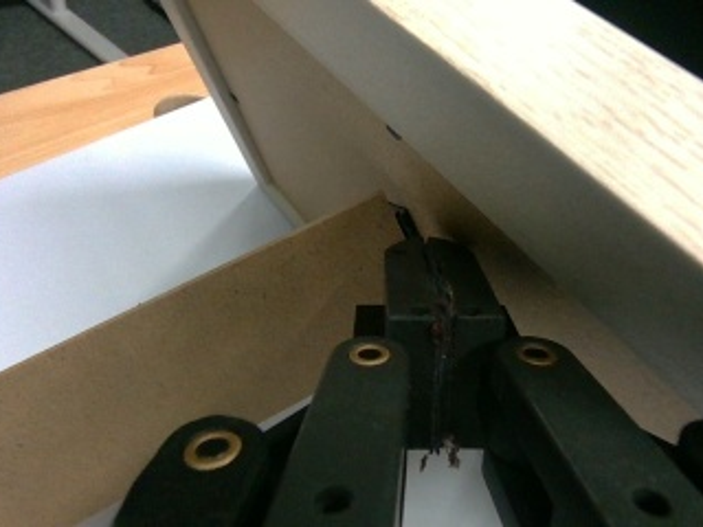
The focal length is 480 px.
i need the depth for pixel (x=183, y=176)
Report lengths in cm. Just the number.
29.6
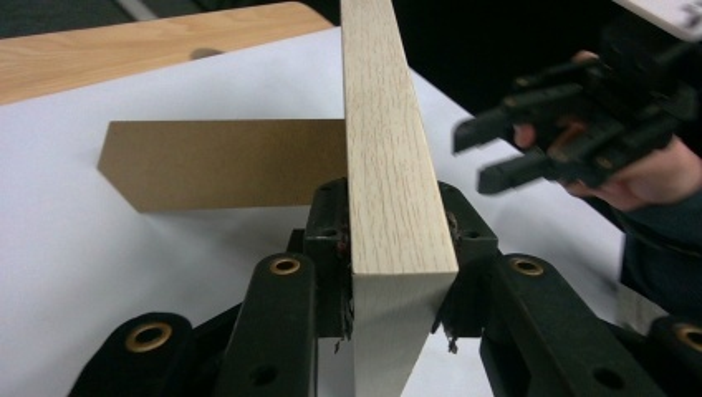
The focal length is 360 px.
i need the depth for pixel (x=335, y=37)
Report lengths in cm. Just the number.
52.3
